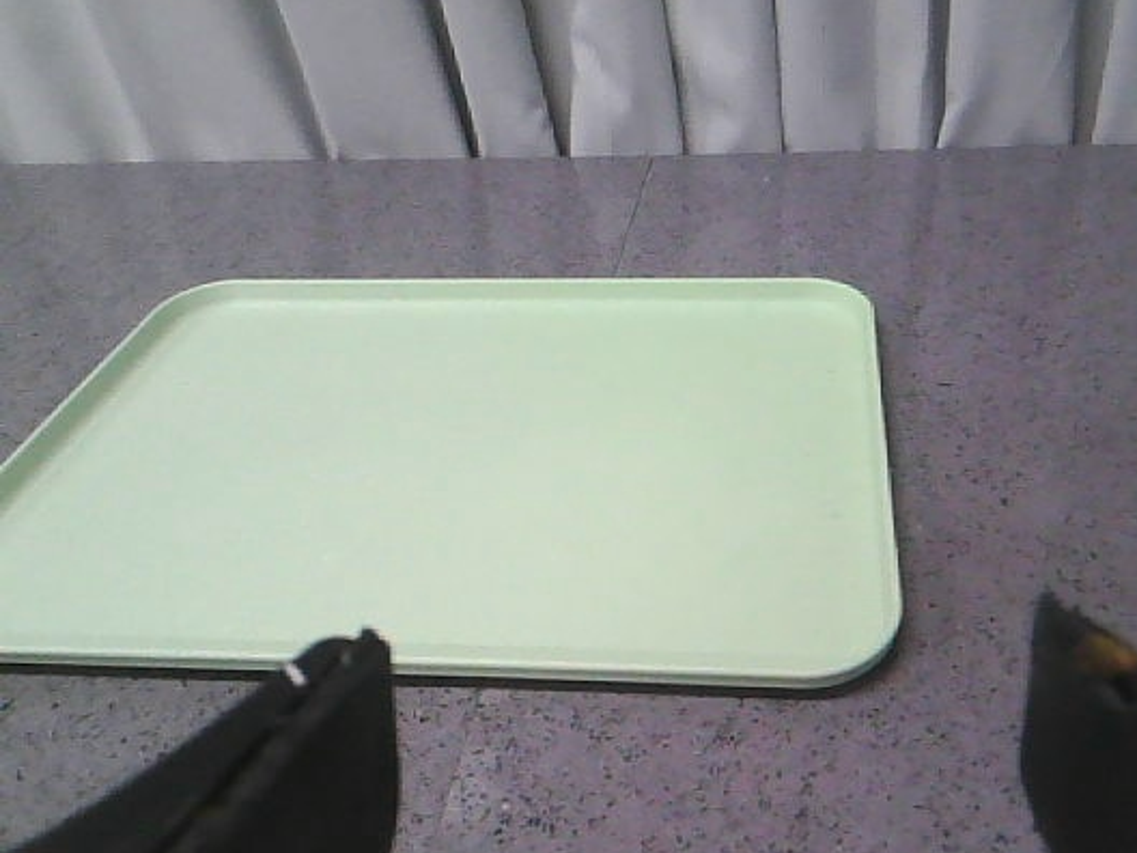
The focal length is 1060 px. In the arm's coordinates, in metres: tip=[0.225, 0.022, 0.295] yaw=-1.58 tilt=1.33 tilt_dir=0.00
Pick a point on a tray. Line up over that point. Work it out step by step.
Tray: pixel (576, 481)
Going straight down, the gripper lands: below the picture
Error right in the picture ≈ -0.063 m
Error up in the picture ≈ 0.267 m
Picture right, in the arm's axes = (cos(yaw), sin(yaw)) = (cos(-1.58), sin(-1.58)) = (-0.009, -1.000)
Picture up, in the arm's axes = (-sin(yaw), cos(yaw)) = (1.000, -0.009)
Move = error right × picture right + error up × picture up = -0.063 × (-0.009, -1.000) + 0.267 × (1.000, -0.009) = (0.268, 0.061) m
Goal = tip + move = (0.225, 0.022) + (0.268, 0.061) = (0.493, 0.083) m
Length of the move = √(0.268² + 0.061²) = 0.275 m
Already lined up (within 0.02 m)? 0.275 ≥ 0.02, so no
